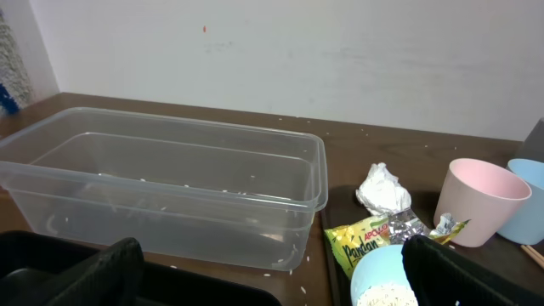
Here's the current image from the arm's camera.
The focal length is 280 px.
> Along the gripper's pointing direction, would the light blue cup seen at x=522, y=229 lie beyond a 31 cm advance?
nope
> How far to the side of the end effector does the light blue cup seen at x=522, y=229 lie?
11.3 in right
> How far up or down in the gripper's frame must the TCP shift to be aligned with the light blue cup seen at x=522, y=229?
5.8 in down
